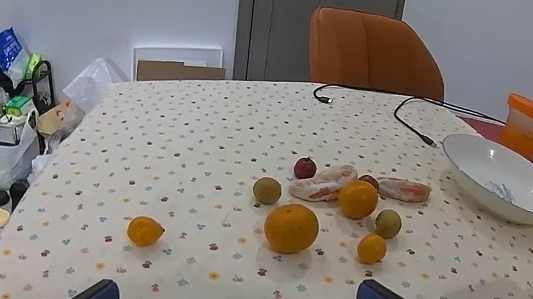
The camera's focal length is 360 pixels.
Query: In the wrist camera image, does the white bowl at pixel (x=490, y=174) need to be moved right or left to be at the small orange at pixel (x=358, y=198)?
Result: left
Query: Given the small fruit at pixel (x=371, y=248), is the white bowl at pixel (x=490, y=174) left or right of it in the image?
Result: right
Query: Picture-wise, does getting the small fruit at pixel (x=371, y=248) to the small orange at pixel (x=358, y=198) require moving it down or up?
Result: up
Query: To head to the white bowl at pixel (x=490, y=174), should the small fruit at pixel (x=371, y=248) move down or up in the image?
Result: up
